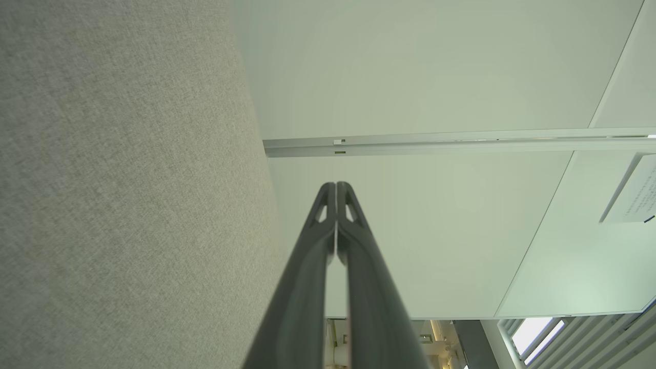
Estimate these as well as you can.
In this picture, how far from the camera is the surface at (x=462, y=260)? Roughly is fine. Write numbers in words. One thousand twenty-five millimetres
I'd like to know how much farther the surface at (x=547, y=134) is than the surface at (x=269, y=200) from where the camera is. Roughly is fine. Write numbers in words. Two hundred twenty-nine millimetres
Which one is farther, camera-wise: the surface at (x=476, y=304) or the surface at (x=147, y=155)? The surface at (x=476, y=304)
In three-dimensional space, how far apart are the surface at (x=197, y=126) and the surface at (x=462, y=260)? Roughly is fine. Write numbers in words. One thousand one hundred fourteen millimetres
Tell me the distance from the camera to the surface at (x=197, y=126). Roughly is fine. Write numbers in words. Two hundred thirty-seven millimetres
